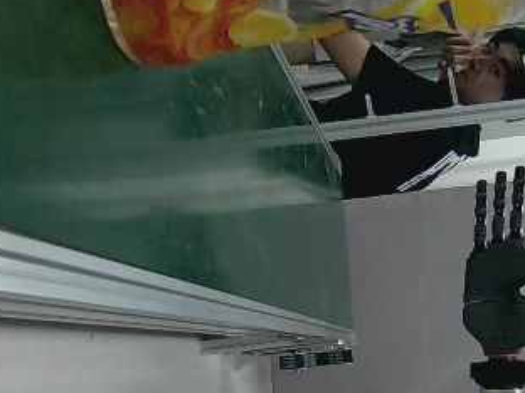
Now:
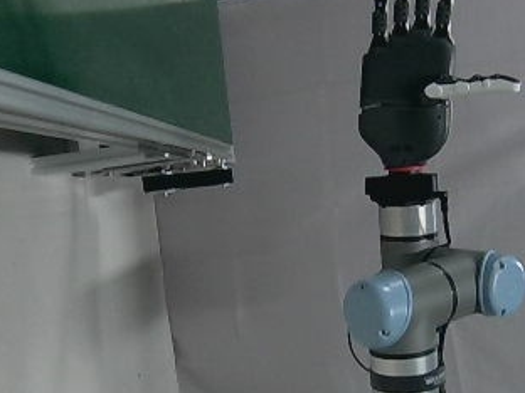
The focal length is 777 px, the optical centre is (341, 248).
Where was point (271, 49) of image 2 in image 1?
[379, 244]
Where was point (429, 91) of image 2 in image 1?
[524, 291]
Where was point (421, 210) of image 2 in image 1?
[518, 392]
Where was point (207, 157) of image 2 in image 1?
[338, 343]
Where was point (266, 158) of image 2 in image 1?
[372, 338]
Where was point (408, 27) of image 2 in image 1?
[504, 237]
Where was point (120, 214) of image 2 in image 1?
[249, 385]
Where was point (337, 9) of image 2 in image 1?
[436, 211]
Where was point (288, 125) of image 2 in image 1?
[392, 309]
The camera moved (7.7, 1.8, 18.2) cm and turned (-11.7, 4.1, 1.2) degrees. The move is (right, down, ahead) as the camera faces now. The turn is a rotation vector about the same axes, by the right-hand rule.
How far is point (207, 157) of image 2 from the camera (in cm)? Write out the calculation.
In image 1: (338, 343)
Lens distortion: small
Corrected for the turn = (338, 343) rotated by (11.7, -4.1, -1.2) degrees = (283, 184)
Disparity in x = 283 - 207 = 76 px
Pixels from centre = 283 - 341 = -58 px
Depth = (focal length × move right - pixels from centre × move ahead) / disparity = (777 × 7.7 - (-58) × 18.2) / 76 = (5982.9 - (-1055.6)) / 76 = 7038.5 / 76 = 92.6 cm
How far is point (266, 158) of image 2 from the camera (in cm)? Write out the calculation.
In image 1: (372, 338)
Lens distortion: small
Corrected for the turn = (372, 338) rotated by (11.7, -4.1, -1.2) degrees = (316, 179)
Disparity in x = 316 - 266 = 50 px
Pixels from centre = 316 - 341 = -25 px
Depth = (focal length × move right - pixels from centre × move ahead) / disparity = (777 × 7.7 - (-25) × 18.2) / 50 = (5982.9 - (-455)) / 50 = 6437.9 / 50 = 128.8 cm
